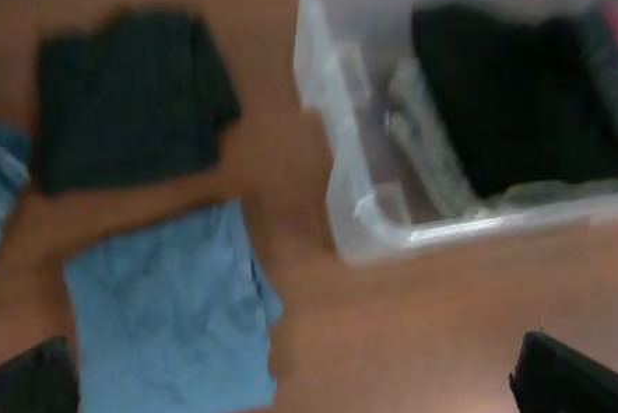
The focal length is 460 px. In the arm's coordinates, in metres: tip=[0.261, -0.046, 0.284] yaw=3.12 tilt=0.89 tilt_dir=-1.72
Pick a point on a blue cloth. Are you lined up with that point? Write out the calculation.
Blue cloth: pixel (167, 317)
Spot straight below the gripper: (244, 388)
Offset right in the image ≈ -0.059 m
Offset up in the image ≈ 0.048 m
Image right, in the arm's axes = (cos(yaw), sin(yaw)) = (cos(3.12), sin(3.12)) = (-1.000, 0.022)
Image up, in the arm's axes = (-sin(yaw), cos(yaw)) = (-0.022, -1.000)
Move = offset right × image right + offset up × image up = -0.059 × (-1.000, 0.022) + 0.048 × (-0.022, -1.000) = (0.058, -0.049) m
Goal = tip + move = (0.261, -0.046) + (0.058, -0.049) = (0.319, -0.095) m
Length of the move = √(0.058² + (-0.049)²) = 0.076 m
Lined up (within 0.02 m)? 0.076 ≥ 0.02, so no
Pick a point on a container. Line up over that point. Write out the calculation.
Container: pixel (333, 100)
Spot straight below the gripper: (244, 388)
Offset right in the image ≈ 0.049 m
Offset up in the image ≈ 0.188 m
Image right, in the arm's axes = (cos(yaw), sin(yaw)) = (cos(3.12), sin(3.12)) = (-1.000, 0.022)
Image up, in the arm's axes = (-sin(yaw), cos(yaw)) = (-0.022, -1.000)
Move = offset right × image right + offset up × image up = 0.049 × (-1.000, 0.022) + 0.188 × (-0.022, -1.000) = (-0.053, -0.187) m
Goal = tip + move = (0.261, -0.046) + (-0.053, -0.187) = (0.208, -0.233) m
Length of the move = √((-0.053)² + (-0.187)²) = 0.194 m
Lined up to begin with (within 0.02 m)? 0.194 ≥ 0.02, so no
